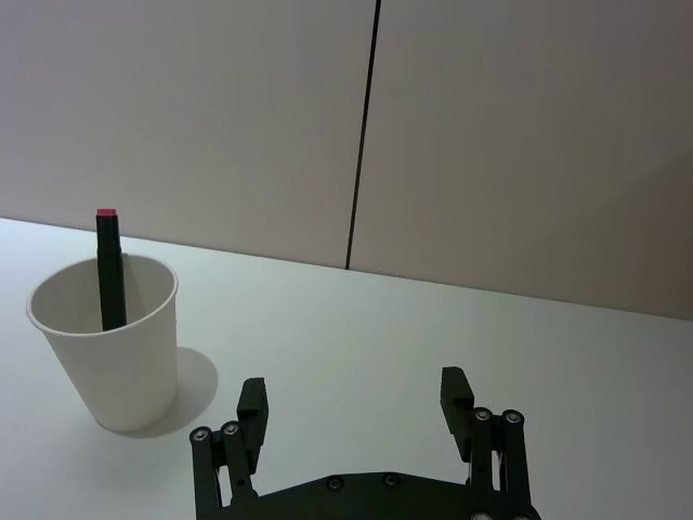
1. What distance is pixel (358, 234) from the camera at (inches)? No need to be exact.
Approximately 20in.
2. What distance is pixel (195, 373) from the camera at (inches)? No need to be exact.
Approximately 15in.
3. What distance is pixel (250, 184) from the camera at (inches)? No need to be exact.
Approximately 19in.
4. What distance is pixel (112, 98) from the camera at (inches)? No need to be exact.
Approximately 17in.
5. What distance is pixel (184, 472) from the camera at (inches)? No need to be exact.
Approximately 12in.
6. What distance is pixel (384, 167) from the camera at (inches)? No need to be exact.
Approximately 18in.
